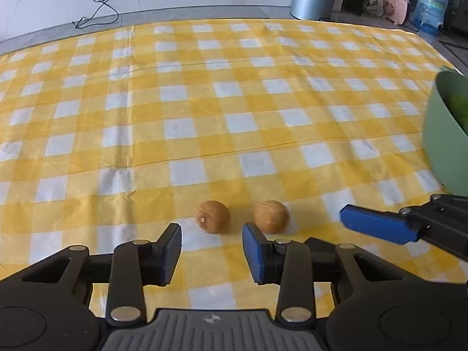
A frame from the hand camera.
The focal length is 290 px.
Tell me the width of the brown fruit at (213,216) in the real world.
About 2.5cm.
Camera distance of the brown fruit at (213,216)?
It's 20.7cm away.
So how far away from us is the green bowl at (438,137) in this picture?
23.4cm or so.
